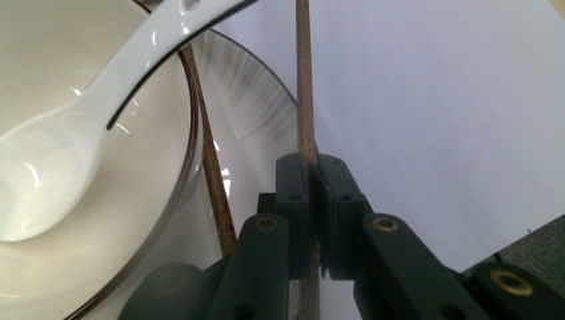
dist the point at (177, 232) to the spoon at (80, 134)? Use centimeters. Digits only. 5.7
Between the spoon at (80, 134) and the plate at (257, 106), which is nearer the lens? spoon
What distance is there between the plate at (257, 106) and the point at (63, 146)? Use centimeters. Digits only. 8.1
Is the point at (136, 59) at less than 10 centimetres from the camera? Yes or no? Yes
